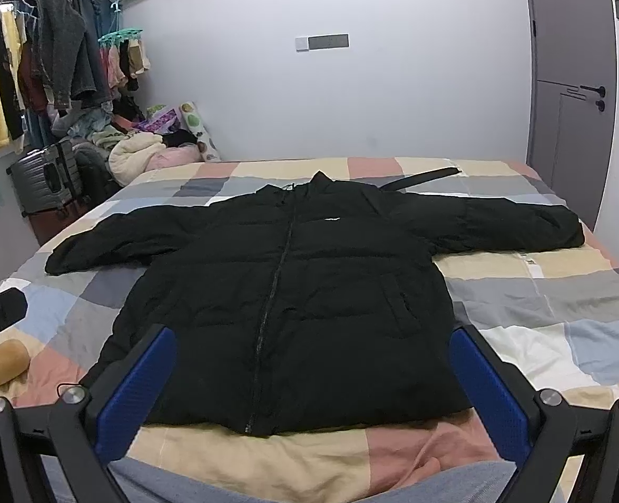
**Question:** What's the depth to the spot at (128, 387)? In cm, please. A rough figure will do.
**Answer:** ~8 cm

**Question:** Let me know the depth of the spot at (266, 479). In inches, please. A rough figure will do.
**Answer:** ~12 in

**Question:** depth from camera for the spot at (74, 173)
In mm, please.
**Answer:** ~1725 mm

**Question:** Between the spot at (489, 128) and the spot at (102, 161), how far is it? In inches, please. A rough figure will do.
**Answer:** ~105 in

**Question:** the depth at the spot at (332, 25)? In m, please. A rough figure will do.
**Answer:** ~1.68 m

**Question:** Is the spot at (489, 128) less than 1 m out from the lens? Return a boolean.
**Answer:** false

